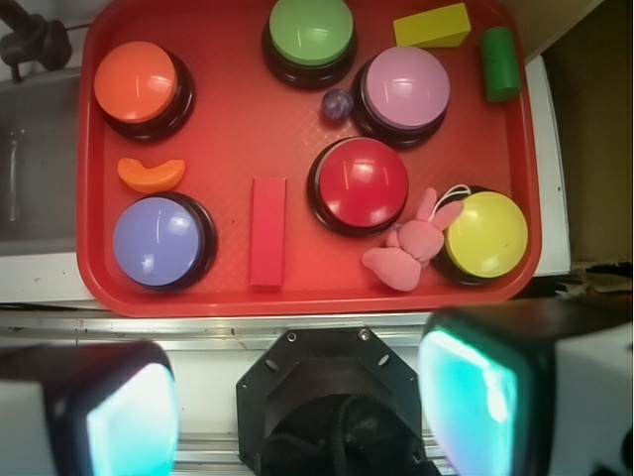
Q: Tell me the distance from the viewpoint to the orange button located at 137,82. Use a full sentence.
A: The orange button located at 137,82 is at a depth of 26.1 cm.
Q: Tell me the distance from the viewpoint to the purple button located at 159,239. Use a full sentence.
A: The purple button located at 159,239 is at a depth of 25.6 cm.
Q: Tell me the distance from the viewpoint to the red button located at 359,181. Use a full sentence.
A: The red button located at 359,181 is at a depth of 26.0 cm.
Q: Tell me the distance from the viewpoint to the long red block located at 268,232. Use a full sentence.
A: The long red block located at 268,232 is at a depth of 27.7 cm.
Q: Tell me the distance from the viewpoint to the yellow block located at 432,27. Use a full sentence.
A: The yellow block located at 432,27 is at a depth of 27.8 cm.
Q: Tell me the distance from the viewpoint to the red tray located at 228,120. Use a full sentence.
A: The red tray located at 228,120 is at a depth of 29.3 cm.
